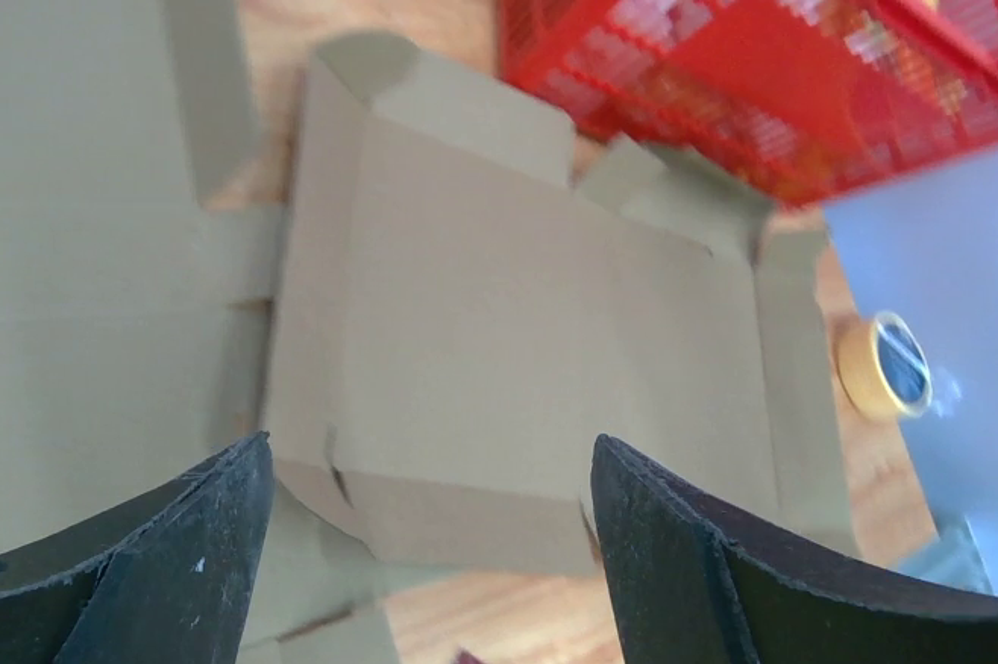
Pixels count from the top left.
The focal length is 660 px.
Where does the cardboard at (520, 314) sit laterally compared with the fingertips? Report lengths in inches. 2.5 right
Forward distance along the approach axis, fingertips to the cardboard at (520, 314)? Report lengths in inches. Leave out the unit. 10.1
